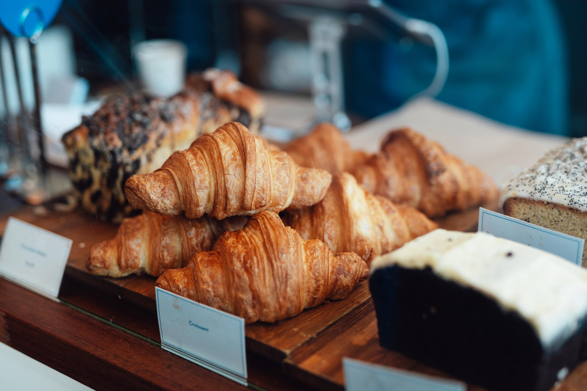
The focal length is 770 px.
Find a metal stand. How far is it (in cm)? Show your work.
Location: (328, 70)
Opposite edges: (322, 16), (340, 129)
Size in the image = sqrt((340 - 322)**2 + (129 - 16)**2) = 114 px
Actual size ~ 15.1 cm
Distance from the camera = focal length * actual size / size in the image = 770 * 15.1 / 114 = 102.0 cm
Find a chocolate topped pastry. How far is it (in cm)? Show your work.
Location: (141, 141)
Opposite edges: (72, 180), (239, 83)
Size in the image = sqrt((239 - 72)**2 + (180 - 83)**2) = 193 px
Actual size ~ 16.1 cm
Distance from the camera = focal length * actual size / size in the image = 770 * 16.1 / 193 = 64.2 cm
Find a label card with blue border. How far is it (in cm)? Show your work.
Location: (202, 334)
Opposite edges: (155, 296), (245, 365)
Size in the image = sqrt((245 - 155)**2 + (365 - 296)**2) = 113 px
Actual size ~ 7.3 cm
Distance from the camera = focal length * actual size / size in the image = 770 * 7.3 / 113 = 49.7 cm
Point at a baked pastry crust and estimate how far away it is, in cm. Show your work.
Location: (266, 272)
Opposite edges: (157, 281), (366, 267)
Size in the image = sqrt((366 - 157)**2 + (281 - 267)**2) = 209 px
Actual size ~ 13.7 cm
Distance from the camera = focal length * actual size / size in the image = 770 * 13.7 / 209 = 50.5 cm
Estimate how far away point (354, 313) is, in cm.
52.2
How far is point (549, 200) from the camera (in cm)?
54.8
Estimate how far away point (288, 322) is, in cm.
51.3
